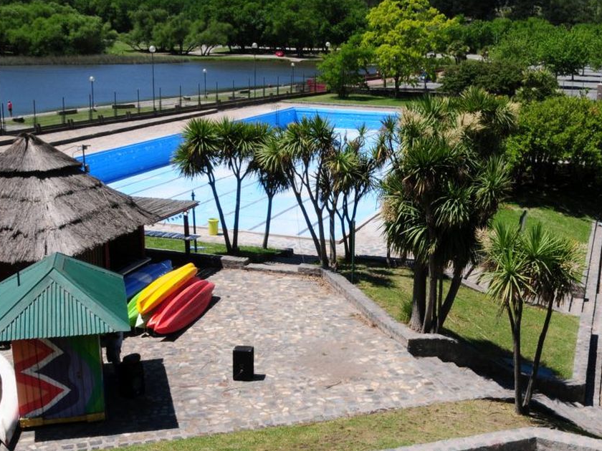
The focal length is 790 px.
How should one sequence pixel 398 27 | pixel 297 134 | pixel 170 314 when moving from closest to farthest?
pixel 170 314, pixel 297 134, pixel 398 27

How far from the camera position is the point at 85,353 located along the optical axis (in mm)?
13076

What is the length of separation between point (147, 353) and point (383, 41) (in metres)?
49.9

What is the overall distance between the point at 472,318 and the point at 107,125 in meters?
29.5

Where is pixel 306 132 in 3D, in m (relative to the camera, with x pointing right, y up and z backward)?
(0.16, 2.45, -20.95)

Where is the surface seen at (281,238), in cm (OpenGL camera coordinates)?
(-67, -47, -2752)

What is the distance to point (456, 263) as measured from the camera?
17.1 meters

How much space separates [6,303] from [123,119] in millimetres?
34215

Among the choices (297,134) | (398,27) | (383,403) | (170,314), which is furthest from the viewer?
(398,27)

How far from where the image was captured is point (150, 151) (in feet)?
135

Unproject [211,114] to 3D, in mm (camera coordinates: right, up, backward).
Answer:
(-5670, 7029, -51056)

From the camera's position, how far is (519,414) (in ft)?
47.4

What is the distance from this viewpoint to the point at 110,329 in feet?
41.6

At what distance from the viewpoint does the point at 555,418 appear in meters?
15.1

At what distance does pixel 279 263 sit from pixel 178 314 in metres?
5.59

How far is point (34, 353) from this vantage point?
12848 mm

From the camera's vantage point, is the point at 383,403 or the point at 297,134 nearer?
the point at 383,403

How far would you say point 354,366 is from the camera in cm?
1572

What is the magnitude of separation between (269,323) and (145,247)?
751 cm

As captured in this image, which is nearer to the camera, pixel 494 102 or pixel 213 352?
pixel 213 352

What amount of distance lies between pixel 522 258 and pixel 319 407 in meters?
4.53

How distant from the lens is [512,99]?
138 ft

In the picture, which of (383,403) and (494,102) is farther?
(494,102)
